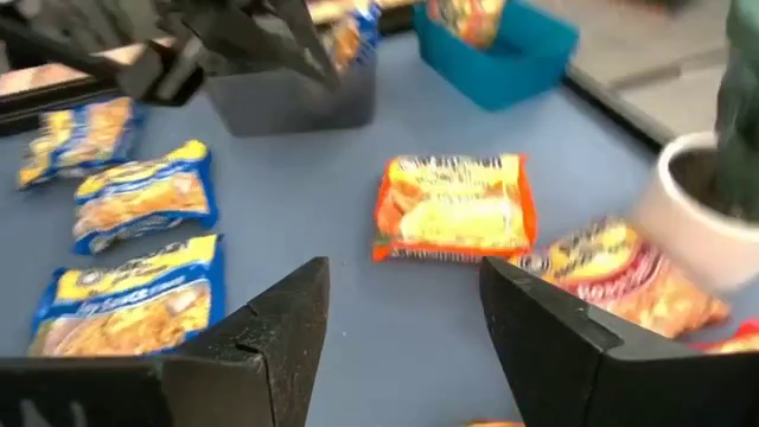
Should the arm shift up or down, in the image from its camera, to be aimed at the grey bin at (297,101)?
up
How far forward, along the gripper's axis, is the grey bin at (297,101) from the tips of the jaws?
33.1 cm
Work out how far left or right the grey bin at (297,101) is from the claw.
left 9.4 cm
